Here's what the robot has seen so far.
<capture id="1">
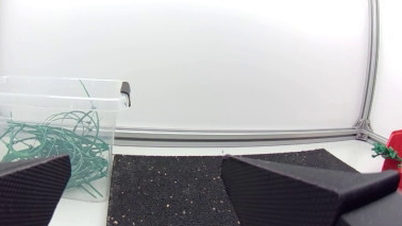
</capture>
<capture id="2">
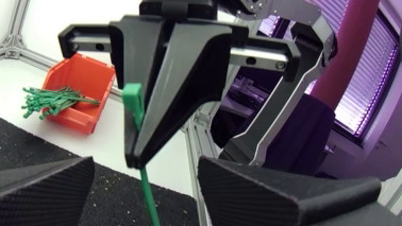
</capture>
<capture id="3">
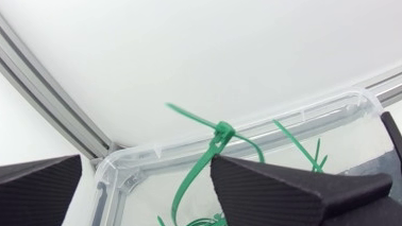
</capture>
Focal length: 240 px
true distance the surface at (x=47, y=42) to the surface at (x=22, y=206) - 29.8 centimeters
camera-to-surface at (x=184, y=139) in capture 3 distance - 41.4 centimeters
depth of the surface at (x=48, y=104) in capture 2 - 36.9 centimeters
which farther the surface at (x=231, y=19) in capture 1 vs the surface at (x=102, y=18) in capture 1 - The surface at (x=231, y=19) in capture 1
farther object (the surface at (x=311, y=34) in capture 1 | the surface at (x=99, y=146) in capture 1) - The surface at (x=311, y=34) in capture 1
